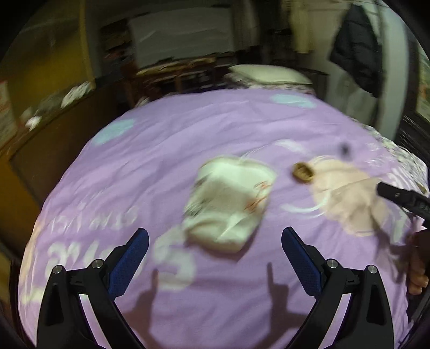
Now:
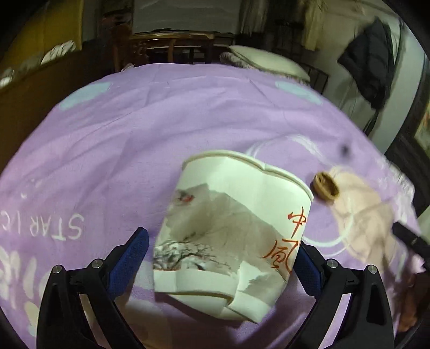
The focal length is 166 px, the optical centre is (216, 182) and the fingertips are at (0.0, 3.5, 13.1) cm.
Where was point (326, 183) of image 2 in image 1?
[303, 169]
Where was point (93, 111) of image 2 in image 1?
[128, 144]
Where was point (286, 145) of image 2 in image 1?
[272, 149]
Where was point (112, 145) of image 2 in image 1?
[152, 165]
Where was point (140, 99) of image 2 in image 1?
[164, 130]
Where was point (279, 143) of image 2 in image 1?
[267, 148]
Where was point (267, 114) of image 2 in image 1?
[262, 128]
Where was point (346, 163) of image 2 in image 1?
[331, 153]
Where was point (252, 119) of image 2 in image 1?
[251, 134]
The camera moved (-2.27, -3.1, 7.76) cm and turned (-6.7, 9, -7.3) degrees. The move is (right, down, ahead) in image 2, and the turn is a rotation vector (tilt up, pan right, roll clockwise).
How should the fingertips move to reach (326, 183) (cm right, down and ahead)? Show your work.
In image 1: (303, 169)
Lens distortion: too large to triangulate
Estimated depth ≈ 14.5 cm
Right of the camera ≈ 11.4 cm
Down from the camera ≈ 0.1 cm
Offset = (right, down, depth) − fingertips = (11.4, 0.1, 14.5) − (0.0, 3.5, 13.1) = (11.4, -3.4, 1.4) cm
Between the fingers? no
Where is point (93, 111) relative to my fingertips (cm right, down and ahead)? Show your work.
In image 1: (128, 144)
Lens distortion: too large to triangulate
Estimated depth ≈ 20.2 cm
Right of the camera ≈ -20.6 cm
Down from the camera ≈ -12.0 cm
Offset = (right, down, depth) − fingertips = (-20.6, -12.0, 20.2) − (0.0, 3.5, 13.1) = (-20.6, -15.5, 7.1) cm
Between the fingers? no
